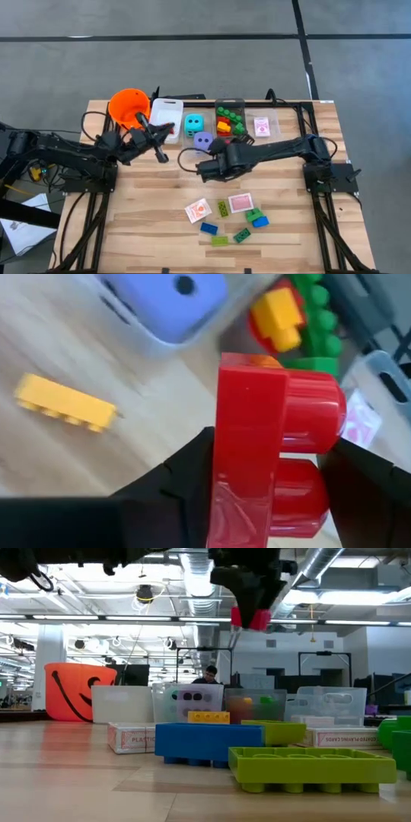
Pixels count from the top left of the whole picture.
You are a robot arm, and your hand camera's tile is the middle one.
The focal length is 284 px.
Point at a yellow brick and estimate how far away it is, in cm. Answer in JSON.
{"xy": [63, 402], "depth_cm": 21.1}
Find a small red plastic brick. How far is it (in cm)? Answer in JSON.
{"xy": [267, 451], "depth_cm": 7.9}
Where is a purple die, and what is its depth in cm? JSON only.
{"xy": [164, 283], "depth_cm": 20.6}
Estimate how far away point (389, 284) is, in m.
2.049
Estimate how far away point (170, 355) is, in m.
0.289
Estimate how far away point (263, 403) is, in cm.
7.5
